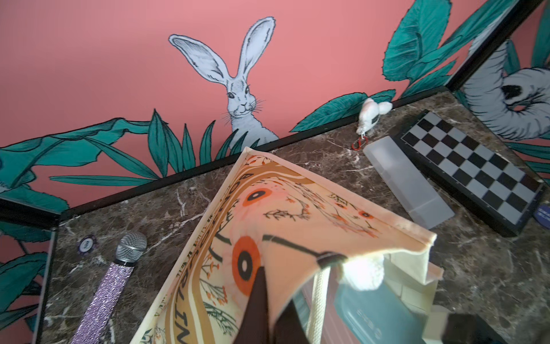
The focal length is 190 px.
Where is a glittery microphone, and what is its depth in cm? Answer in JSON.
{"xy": [132, 245], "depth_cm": 38.9}
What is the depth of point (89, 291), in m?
0.40
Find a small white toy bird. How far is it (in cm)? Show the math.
Pixel: (373, 109)
Edges: (362, 106), (377, 121)
Apparent span = sqrt((377 - 362)**2 + (121 - 106)**2) = 21 px
True span ~ 5.5 cm
Distance = focal length * true span / apparent span = 190 * 5.5 / 21 = 49.8 cm
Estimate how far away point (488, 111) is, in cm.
56.1
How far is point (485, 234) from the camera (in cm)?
40.2
